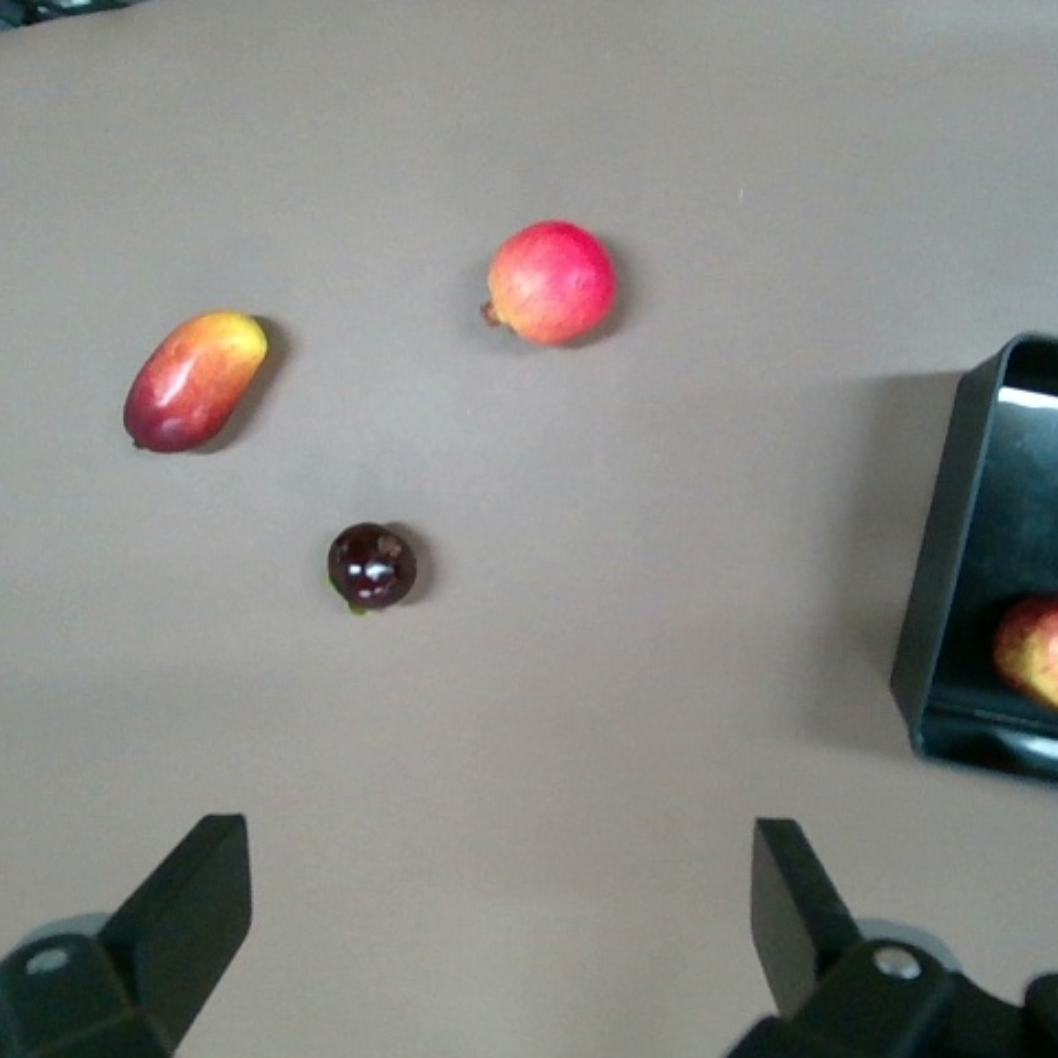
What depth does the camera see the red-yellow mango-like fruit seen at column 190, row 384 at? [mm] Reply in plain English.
The red-yellow mango-like fruit seen at column 190, row 384 sits 581 mm from the camera.
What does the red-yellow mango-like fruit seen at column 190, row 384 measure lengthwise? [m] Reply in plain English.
Judging from the image, the red-yellow mango-like fruit seen at column 190, row 384 is about 0.114 m long.
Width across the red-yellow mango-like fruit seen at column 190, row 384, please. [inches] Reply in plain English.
Measured across, the red-yellow mango-like fruit seen at column 190, row 384 comes to 2.5 in.
